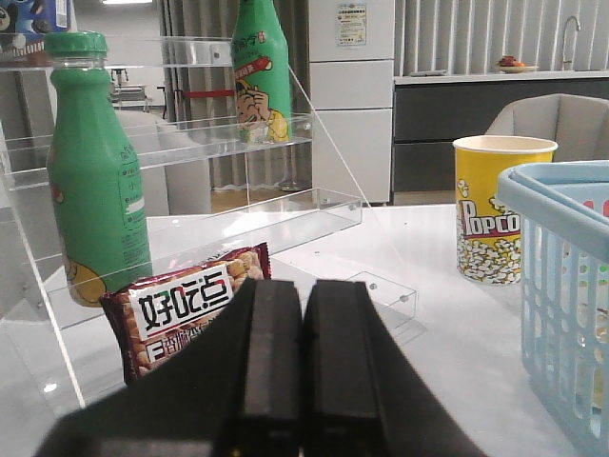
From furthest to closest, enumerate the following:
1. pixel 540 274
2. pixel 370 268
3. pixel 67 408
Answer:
1. pixel 370 268
2. pixel 67 408
3. pixel 540 274

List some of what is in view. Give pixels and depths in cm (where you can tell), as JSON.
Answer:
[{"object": "clear acrylic shelf", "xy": [237, 143]}, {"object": "maroon snack packet", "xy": [180, 304], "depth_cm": 35.7}, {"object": "basket", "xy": [562, 247]}, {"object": "yellow popcorn cup", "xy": [500, 206]}]

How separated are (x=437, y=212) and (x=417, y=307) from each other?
14.71 inches

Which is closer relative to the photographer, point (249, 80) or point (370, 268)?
point (249, 80)

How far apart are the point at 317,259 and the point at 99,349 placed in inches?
12.74

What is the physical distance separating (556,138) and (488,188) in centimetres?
130.3

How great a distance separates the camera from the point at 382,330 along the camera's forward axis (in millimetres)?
93

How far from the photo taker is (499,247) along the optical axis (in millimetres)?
585

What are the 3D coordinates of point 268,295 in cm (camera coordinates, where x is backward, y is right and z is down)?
(-10.7, -0.8, 2.0)

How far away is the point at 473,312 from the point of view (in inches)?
21.26

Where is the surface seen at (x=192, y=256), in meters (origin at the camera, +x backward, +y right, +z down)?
(-0.405, -0.098, 0.043)

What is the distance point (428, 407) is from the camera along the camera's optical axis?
0.07m

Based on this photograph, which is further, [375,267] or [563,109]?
[563,109]

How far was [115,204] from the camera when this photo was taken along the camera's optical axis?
356 mm

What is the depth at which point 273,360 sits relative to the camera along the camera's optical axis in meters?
0.08

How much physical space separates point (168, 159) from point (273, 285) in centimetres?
37.5

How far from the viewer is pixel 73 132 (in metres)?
0.34

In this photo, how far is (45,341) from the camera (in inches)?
20.37
